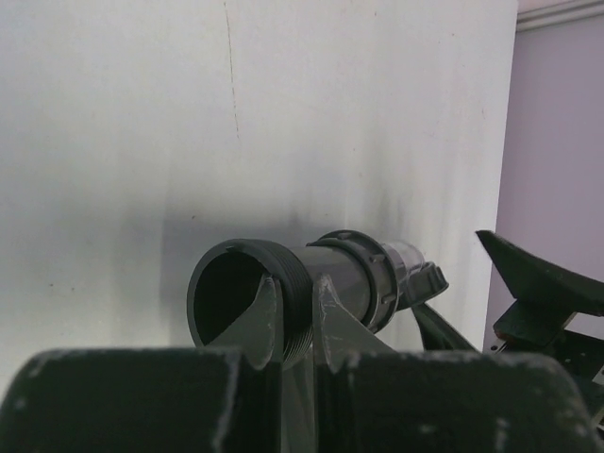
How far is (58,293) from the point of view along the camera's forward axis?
13.3 centimetres

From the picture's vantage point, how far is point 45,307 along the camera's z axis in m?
0.130

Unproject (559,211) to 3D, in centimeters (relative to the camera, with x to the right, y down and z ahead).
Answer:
(47.7, -3.4, 68.9)

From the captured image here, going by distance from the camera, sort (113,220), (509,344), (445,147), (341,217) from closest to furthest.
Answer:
(113,220) < (341,217) < (509,344) < (445,147)

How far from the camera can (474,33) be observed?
0.476m

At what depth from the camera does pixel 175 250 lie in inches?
6.62

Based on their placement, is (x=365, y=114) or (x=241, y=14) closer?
(x=241, y=14)

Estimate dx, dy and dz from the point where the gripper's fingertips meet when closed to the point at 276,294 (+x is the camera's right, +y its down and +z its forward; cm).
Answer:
(-0.7, 0.3, -3.0)

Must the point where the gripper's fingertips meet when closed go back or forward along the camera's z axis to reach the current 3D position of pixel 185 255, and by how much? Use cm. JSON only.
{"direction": "forward", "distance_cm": 2.4}

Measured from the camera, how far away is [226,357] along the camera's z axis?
3.5 centimetres

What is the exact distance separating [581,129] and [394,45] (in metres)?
0.552

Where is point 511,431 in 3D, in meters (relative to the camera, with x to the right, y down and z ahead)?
(0.017, 0.017, 0.030)

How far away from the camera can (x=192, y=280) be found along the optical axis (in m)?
0.145

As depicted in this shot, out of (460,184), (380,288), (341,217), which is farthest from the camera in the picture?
(460,184)

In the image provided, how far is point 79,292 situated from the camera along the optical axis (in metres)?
0.138

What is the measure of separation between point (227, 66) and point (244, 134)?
0.109 feet

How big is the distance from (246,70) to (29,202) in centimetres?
11.6

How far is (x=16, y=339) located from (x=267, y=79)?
16.1 cm

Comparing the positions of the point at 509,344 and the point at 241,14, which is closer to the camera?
the point at 241,14

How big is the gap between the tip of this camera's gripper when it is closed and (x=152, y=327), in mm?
71

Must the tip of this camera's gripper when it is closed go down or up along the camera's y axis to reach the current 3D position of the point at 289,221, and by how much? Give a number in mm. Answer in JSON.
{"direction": "up", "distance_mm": 23}

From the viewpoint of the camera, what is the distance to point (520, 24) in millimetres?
701

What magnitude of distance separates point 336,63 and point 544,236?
25.31 inches

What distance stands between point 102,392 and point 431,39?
425 millimetres

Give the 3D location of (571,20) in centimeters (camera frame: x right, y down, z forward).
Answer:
(48.1, -37.8, 66.3)

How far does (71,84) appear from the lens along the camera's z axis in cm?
12.8

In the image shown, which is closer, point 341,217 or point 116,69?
point 116,69
